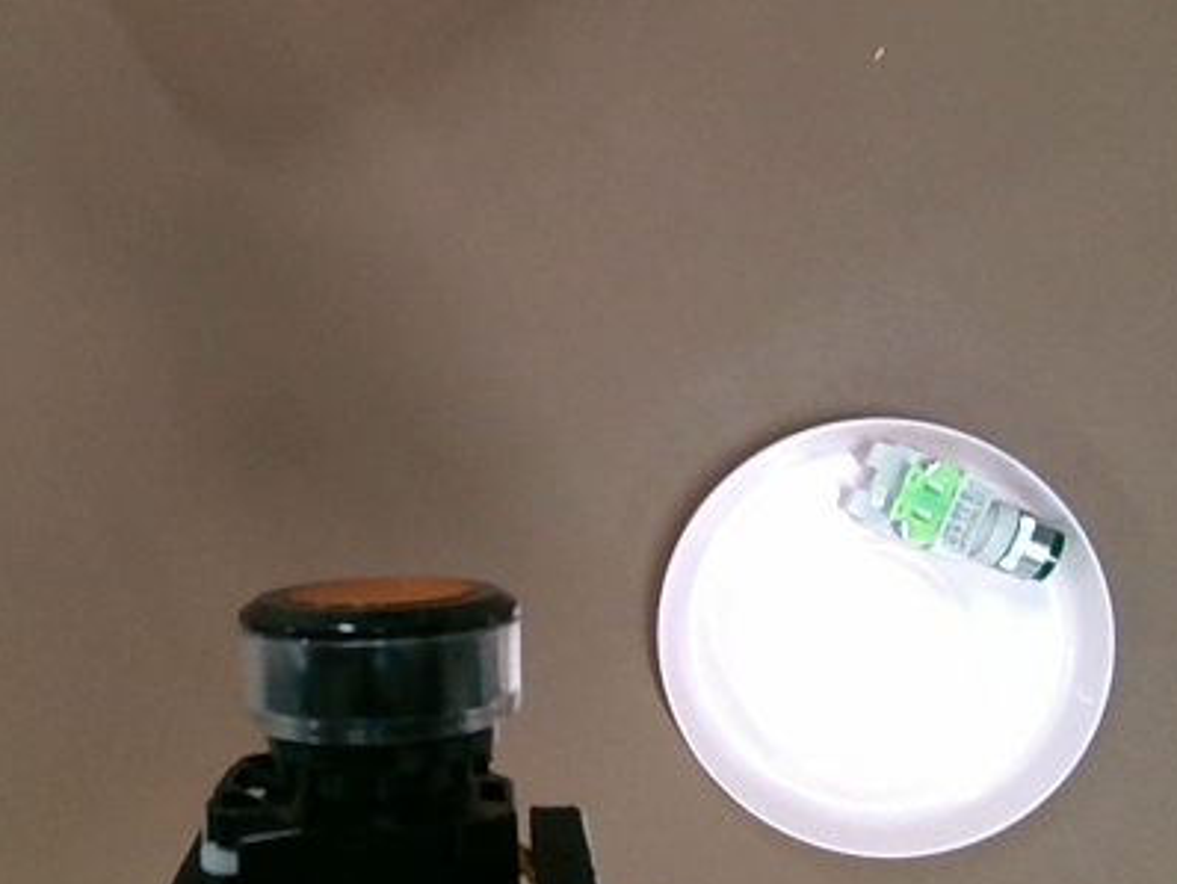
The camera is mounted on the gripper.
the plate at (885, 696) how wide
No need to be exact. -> 7 inches
